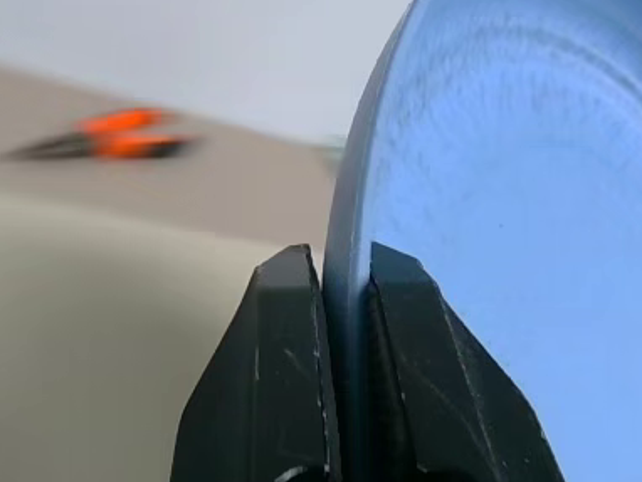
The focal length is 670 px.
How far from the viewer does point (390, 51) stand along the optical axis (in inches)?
4.12

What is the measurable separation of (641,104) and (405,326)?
15.4 cm

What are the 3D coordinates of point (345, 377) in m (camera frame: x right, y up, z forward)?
(0.003, -0.015, 0.077)

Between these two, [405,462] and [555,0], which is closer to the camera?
[405,462]

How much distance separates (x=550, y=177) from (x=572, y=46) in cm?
3.9

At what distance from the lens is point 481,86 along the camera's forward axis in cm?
15.0

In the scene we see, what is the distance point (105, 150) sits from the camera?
48.1cm

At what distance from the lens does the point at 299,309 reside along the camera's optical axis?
0.246 ft

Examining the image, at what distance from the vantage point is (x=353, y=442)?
0.074 metres

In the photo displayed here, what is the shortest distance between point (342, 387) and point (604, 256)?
0.378 feet

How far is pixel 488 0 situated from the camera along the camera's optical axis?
15.0cm

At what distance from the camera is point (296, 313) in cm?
7.5

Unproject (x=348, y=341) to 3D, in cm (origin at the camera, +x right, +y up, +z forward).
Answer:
(0.3, -1.2, 7.8)

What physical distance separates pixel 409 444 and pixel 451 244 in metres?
0.073

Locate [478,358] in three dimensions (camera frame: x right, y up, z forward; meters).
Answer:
(0.016, -0.012, 0.072)

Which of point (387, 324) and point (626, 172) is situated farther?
point (626, 172)

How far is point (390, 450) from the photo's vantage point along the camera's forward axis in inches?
2.67

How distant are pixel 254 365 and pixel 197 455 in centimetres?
1.1

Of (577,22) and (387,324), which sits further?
(577,22)

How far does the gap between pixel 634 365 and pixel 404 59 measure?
10.5 cm

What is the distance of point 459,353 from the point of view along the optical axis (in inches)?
2.83
